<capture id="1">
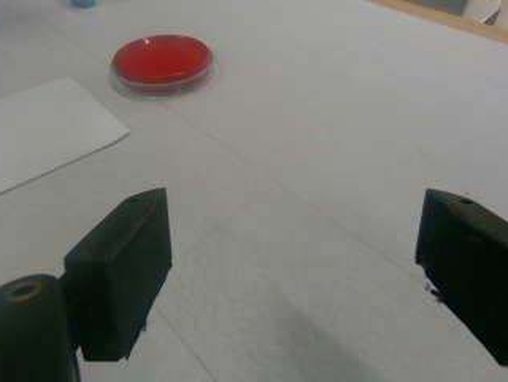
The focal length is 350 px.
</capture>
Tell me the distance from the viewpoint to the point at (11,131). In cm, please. It's roughly 23.2 cm from the lens.
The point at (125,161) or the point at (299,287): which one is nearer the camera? Should be the point at (299,287).
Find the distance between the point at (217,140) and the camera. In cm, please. 22.5 cm, roughly.
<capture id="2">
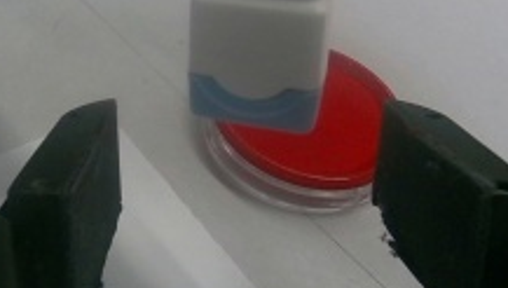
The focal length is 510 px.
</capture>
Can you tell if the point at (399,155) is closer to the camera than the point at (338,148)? yep
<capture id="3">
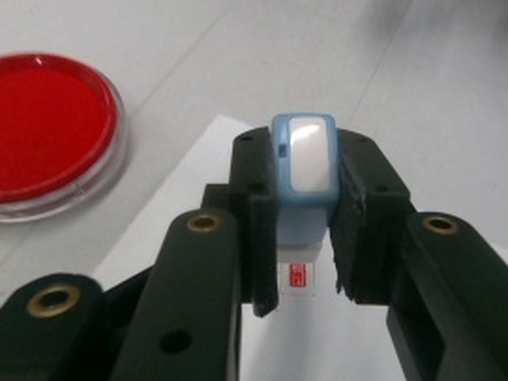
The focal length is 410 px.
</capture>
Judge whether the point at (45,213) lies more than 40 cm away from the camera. nope
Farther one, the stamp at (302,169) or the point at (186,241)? the stamp at (302,169)
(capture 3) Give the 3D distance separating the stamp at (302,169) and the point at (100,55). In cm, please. roughly 15.5 cm
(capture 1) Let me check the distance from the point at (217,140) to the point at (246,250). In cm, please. I'd say 8.7 cm.
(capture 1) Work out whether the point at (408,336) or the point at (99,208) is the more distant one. That would be the point at (99,208).
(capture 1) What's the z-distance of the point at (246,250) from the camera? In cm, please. Somewhere near 16.8 cm.
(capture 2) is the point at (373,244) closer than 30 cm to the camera yep
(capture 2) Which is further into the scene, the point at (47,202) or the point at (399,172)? It would be the point at (399,172).
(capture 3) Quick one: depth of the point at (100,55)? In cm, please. 21.1 cm, roughly.
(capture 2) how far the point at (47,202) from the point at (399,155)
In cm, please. Close to 6.1 cm.
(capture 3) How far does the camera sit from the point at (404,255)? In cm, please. The depth is 7.9 cm.
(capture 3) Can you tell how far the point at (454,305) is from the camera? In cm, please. Depth: 5.9 cm.
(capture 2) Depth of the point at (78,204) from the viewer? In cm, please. Maybe 7.1 cm.
